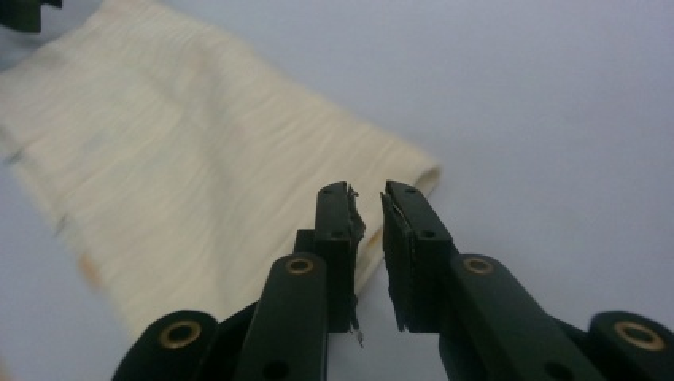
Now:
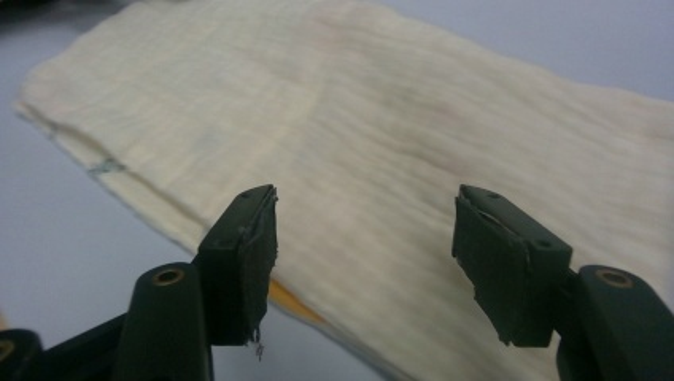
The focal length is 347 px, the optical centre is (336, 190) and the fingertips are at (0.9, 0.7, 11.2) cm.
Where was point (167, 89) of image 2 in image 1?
[82, 102]
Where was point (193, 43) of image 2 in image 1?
[107, 62]
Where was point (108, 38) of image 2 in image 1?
[45, 58]
